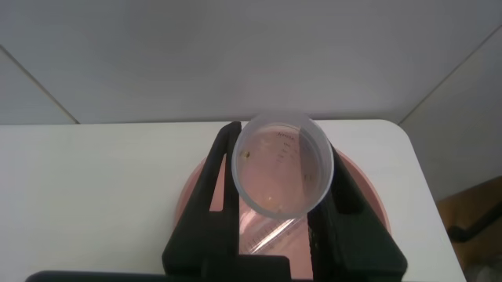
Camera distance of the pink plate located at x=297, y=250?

Its depth is about 0.22 meters.

